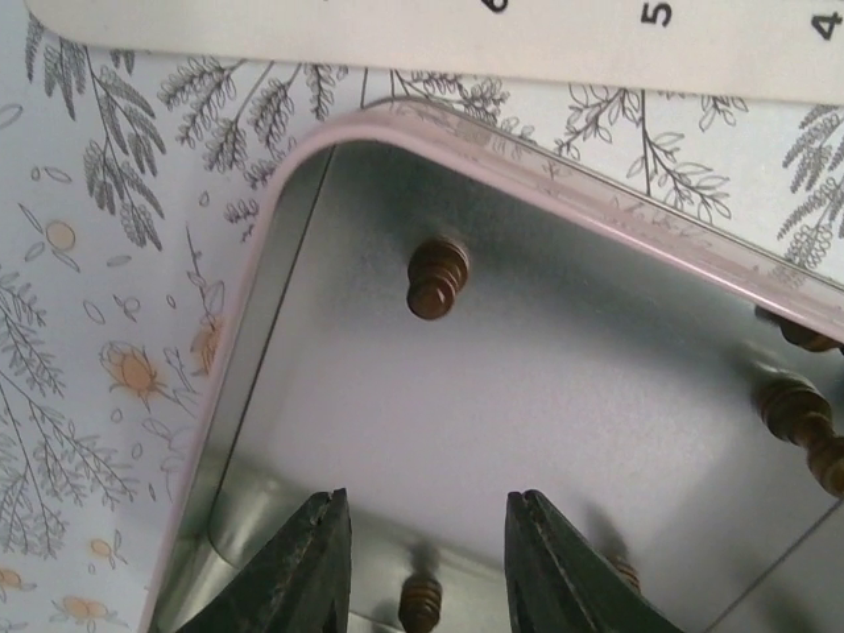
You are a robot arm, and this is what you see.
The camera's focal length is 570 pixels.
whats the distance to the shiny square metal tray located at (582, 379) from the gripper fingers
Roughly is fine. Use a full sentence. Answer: From the end effector fingertips to the shiny square metal tray located at (582, 379) it is 9 cm.
